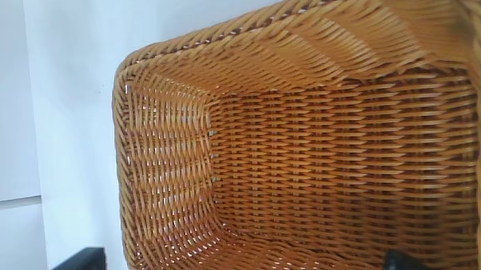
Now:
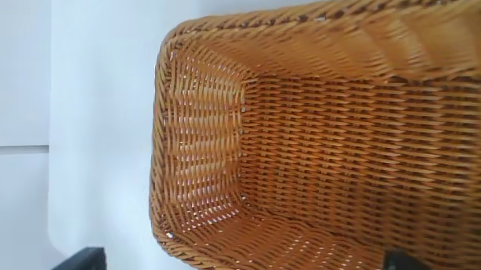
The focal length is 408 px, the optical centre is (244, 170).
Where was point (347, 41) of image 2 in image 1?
[286, 49]
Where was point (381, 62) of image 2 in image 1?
[329, 66]
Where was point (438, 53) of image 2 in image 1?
[380, 48]
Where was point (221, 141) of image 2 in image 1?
[192, 169]
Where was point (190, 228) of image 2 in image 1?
[169, 263]
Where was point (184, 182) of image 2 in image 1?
[157, 216]
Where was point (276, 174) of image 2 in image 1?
[250, 195]
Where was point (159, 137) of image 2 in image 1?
[124, 172]
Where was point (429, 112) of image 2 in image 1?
[387, 110]
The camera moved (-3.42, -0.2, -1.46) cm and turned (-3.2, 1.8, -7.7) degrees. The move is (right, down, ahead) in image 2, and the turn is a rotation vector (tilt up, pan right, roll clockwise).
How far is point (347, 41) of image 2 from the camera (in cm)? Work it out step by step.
In image 1: (286, 49)
Lens distortion: small
Without the rotation = (286, 49) rotated by (3.2, -1.8, 7.7) degrees = (291, 30)
Disparity in x = 291 − 347 = -56 px
Pixels from centre = 291 − 244 = 47 px
Depth = (focal length × move right − pixels from centre × move ahead) / disparity = (408 × (-3.42) − 47 × (-1.46)) / (-56) = (-1395.36 − (-68.62)) / (-56) = -1326.74 / (-56) = 23.7 cm
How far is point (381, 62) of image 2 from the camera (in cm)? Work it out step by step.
In image 1: (329, 66)
Lens distortion: small
Without the rotation = (329, 66) rotated by (3.2, -1.8, 7.7) degrees = (332, 54)
Disparity in x = 332 − 381 = -49 px
Pixels from centre = 332 − 244 = 88 px
Depth = (focal length × move right − pixels from centre × move ahead) / disparity = (408 × (-3.42) − 88 × (-1.46)) / (-49) = (-1395.36 − (-128.48)) / (-49) = -1266.88 / (-49) = 25.9 cm
